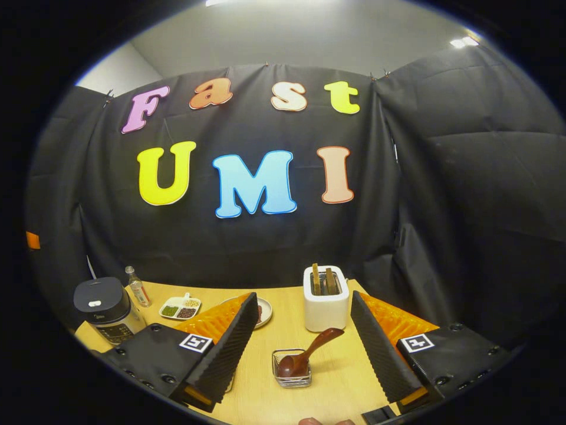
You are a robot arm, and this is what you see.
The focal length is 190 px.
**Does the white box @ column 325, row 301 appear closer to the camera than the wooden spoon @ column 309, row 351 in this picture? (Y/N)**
N

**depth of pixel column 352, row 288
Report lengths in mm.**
673 millimetres

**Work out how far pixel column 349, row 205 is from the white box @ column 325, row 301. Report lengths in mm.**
603 millimetres

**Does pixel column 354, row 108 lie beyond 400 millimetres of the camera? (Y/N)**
Y

